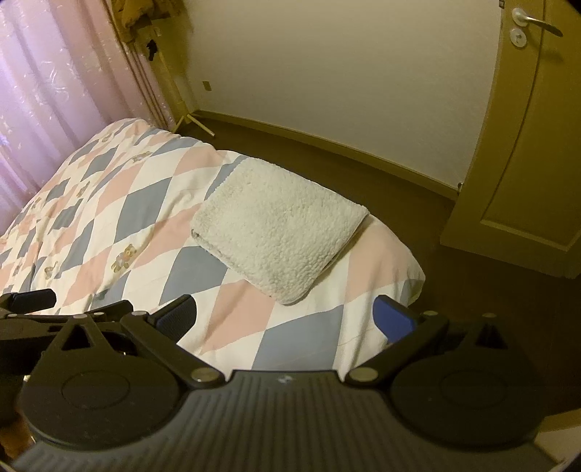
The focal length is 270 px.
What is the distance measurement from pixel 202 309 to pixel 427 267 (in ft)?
3.21

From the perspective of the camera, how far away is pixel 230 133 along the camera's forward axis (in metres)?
1.99

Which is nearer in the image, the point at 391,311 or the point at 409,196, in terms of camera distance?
the point at 391,311

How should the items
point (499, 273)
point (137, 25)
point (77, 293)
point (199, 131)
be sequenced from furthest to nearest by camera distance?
1. point (199, 131)
2. point (137, 25)
3. point (499, 273)
4. point (77, 293)

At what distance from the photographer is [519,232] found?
32.61 inches

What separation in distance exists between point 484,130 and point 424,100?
1.521ft

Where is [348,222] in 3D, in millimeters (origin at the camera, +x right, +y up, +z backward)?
(110, 20, -476)

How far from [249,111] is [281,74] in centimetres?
51.6

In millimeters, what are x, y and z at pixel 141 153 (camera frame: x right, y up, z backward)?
(-484, 266, -782)

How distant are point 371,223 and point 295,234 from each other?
159mm

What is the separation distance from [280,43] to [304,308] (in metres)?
1.40

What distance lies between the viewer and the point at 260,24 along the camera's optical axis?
3.812ft

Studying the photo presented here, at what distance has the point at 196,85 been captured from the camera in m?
1.93

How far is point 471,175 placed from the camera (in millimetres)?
789

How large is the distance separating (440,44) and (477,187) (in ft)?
1.94

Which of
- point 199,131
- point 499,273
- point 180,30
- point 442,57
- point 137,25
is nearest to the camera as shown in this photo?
point 442,57

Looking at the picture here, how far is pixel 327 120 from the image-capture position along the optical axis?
148.5cm

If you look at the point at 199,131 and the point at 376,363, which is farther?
the point at 199,131

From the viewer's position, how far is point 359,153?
4.980ft

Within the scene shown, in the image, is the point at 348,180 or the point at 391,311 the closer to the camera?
the point at 391,311

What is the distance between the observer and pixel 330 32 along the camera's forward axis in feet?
3.31

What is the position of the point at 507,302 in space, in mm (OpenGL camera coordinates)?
(963, -300, -868)

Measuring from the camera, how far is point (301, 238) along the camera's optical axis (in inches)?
18.16
